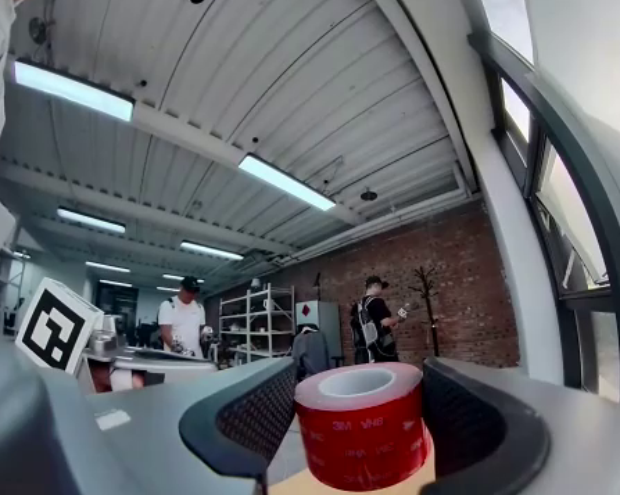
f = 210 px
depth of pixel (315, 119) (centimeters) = 182.3
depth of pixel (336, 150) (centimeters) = 219.4
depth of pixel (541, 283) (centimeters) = 86.9
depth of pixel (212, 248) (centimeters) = 400.7
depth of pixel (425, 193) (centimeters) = 285.6
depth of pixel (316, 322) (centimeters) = 311.8
